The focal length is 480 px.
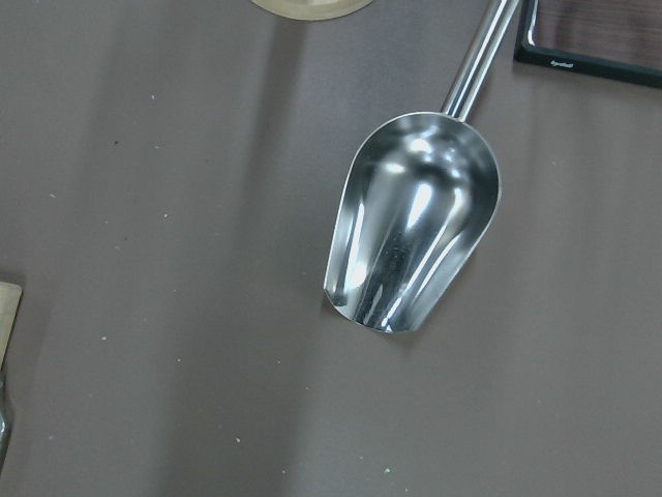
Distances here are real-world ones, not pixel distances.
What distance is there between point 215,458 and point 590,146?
346mm

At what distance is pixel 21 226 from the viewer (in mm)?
347

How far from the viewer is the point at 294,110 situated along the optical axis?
0.358 metres

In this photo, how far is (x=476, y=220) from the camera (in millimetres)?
313

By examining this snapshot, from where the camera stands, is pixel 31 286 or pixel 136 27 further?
pixel 136 27

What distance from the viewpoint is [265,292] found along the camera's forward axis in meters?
0.338

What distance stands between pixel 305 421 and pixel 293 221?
0.140 meters

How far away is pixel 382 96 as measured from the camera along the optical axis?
0.358m

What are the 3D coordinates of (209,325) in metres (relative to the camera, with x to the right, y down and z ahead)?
(-0.086, 0.055, 0.336)

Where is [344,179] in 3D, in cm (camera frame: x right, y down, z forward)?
(0.9, -4.9, 35.0)

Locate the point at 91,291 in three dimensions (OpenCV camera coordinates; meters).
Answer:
(-0.171, 0.032, 0.340)

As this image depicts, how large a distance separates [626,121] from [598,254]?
103 millimetres

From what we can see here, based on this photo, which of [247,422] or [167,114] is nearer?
[247,422]

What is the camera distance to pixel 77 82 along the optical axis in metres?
0.363

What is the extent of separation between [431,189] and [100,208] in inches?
9.36

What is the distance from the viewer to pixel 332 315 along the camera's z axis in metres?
0.336

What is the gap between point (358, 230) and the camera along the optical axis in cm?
32.1

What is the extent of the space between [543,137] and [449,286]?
13.2 cm

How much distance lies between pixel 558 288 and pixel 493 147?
0.111 metres

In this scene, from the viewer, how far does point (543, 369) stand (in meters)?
0.329

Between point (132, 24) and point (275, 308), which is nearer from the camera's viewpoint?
point (275, 308)
